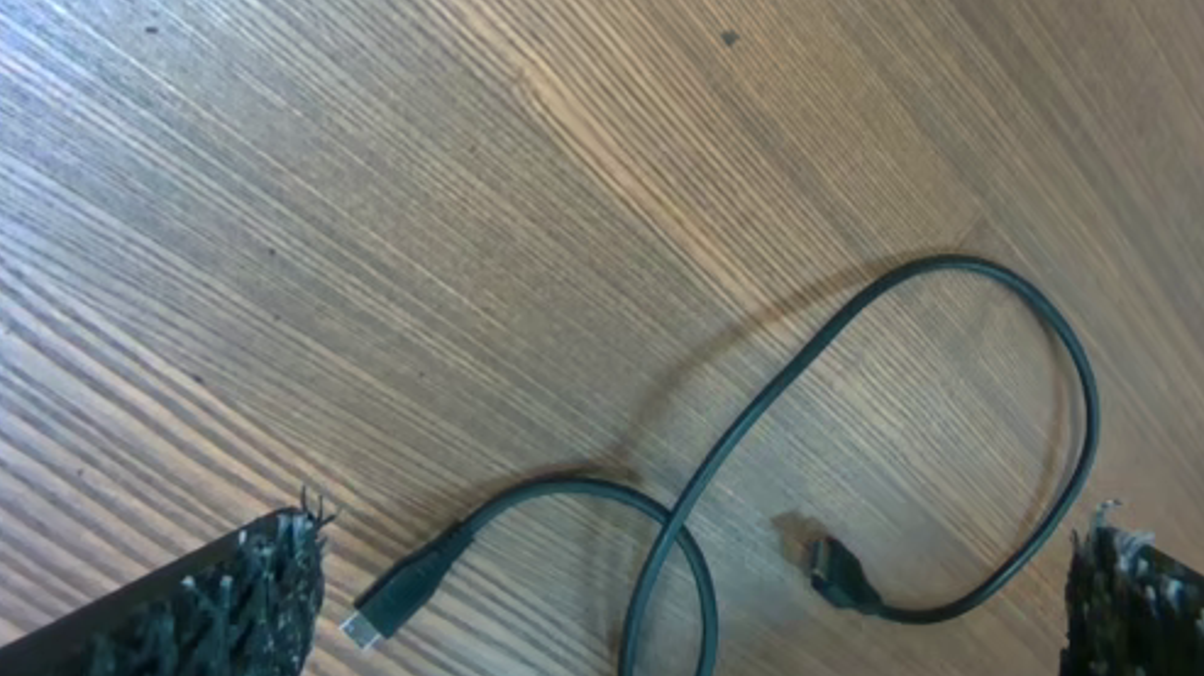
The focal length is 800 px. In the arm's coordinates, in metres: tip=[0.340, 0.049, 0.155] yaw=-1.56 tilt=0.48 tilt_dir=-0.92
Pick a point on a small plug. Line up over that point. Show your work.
Small plug: pixel (838, 579)
Where the gripper would land: (497, 294)
Offset right in the picture ≈ 0.133 m
Offset up in the picture ≈ -0.129 m
Picture right, in the arm's axes = (cos(yaw), sin(yaw)) = (cos(-1.56), sin(-1.56)) = (0.011, -1.000)
Picture up, in the arm's axes = (-sin(yaw), cos(yaw)) = (1.000, 0.011)
Move = offset right · picture right + offset up · picture up = 0.133 · (0.011, -1.000) + (-0.129) · (1.000, 0.011) = (-0.128, -0.134) m
New position = tip + move = (0.340, 0.049) + (-0.128, -0.134) = (0.212, -0.085) m
Length of the move = √((-0.128)² + (-0.134)²) = 0.185 m
Already lined up (within 0.02 m)? 0.185 ≥ 0.02, so no
